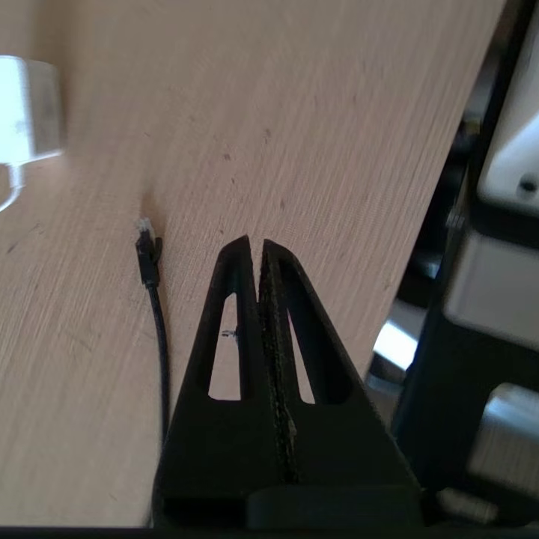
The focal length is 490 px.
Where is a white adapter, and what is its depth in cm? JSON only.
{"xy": [15, 88], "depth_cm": 27.0}
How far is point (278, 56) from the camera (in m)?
0.306
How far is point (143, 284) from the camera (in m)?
0.314
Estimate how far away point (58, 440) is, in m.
0.318
